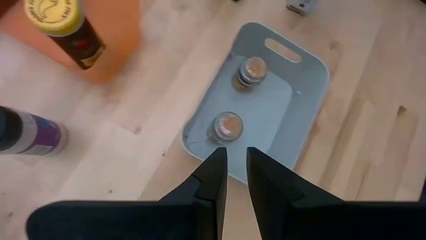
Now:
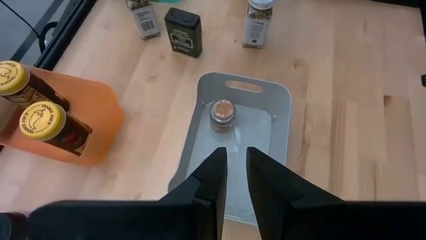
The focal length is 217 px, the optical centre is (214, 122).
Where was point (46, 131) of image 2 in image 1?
[58, 25]
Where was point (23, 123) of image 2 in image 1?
[31, 6]
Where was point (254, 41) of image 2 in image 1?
[302, 5]
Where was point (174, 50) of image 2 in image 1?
out of view
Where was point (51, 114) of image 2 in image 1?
[68, 6]
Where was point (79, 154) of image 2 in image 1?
[84, 67]
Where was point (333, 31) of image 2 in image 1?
[380, 25]
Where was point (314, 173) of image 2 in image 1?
[314, 158]
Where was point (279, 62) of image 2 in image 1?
[317, 38]
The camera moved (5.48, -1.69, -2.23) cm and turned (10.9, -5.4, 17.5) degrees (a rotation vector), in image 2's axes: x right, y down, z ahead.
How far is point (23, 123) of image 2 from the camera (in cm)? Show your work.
Match in image 1: (31, 6)
Lens distortion: small
With the camera's turn undone = (31, 6) rotated by (-10.9, 5.4, -17.5) degrees = (55, 109)
Disparity in x = 55 − 23 = 32 px
Pixels from centre = 55 − 214 = -159 px
Depth = (focal length × move right − pixels from centre × move ahead) / disparity = (217 × 5.48 − (-159) × (-2.23)) / 32 = (1189.16 − 354.57) / 32 = 834.59 / 32 = 26.1 cm
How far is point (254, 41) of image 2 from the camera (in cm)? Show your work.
Match in image 1: (302, 5)
Lens distortion: small
With the camera's turn undone = (302, 5) rotated by (-10.9, 5.4, -17.5) degrees = (286, 28)
Disparity in x = 286 − 254 = 32 px
Pixels from centre = 286 − 214 = 72 px
Depth = (focal length × move right − pixels from centre × move ahead) / disparity = (217 × 5.48 − 72 × (-2.23)) / 32 = (1189.16 − (-160.56)) / 32 = 1349.72 / 32 = 42.2 cm
